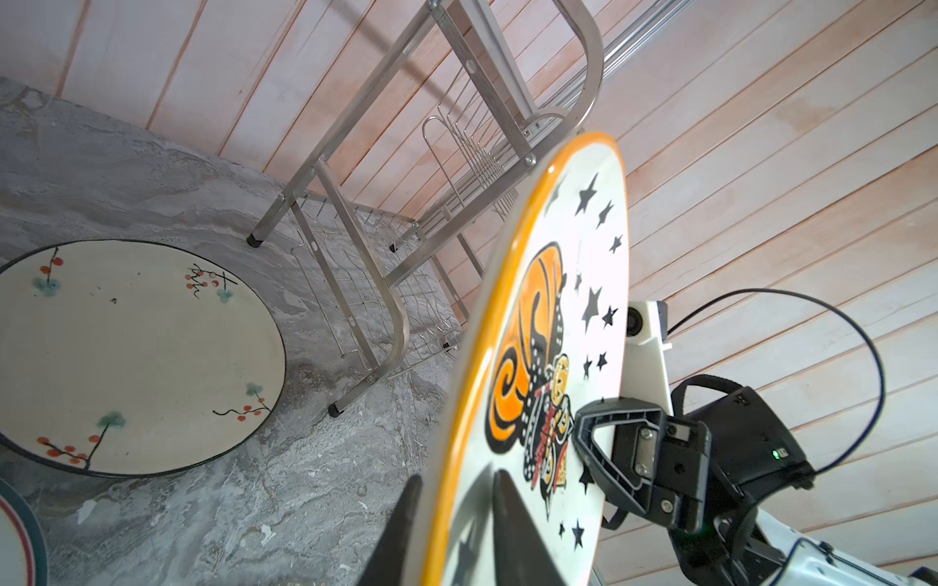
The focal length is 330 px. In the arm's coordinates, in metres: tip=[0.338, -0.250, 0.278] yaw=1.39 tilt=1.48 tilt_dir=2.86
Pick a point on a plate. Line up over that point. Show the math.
Plate: at (144, 369)
Going straight down, the gripper lands at: (457, 492)
Offset right in the picture ≈ -0.100 m
Offset up in the picture ≈ 0.144 m
Picture right, in the arm's axes = (cos(yaw), sin(yaw)) = (cos(1.39), sin(1.39)) = (0.180, 0.984)
Picture up, in the arm's axes = (-sin(yaw), cos(yaw)) = (-0.984, 0.180)
Move = offset right * picture right + offset up * picture up = -0.100 * (0.180, 0.984) + 0.144 * (-0.984, 0.180) = (-0.160, -0.072) m
Target = tip + move = (0.338, -0.250) + (-0.160, -0.072) = (0.178, -0.322) m
Length of the move = sqrt((-0.160)^2 + (-0.072)^2) = 0.175 m
Lined up to begin with (within 0.02 m)? 0.175 >= 0.02, so no
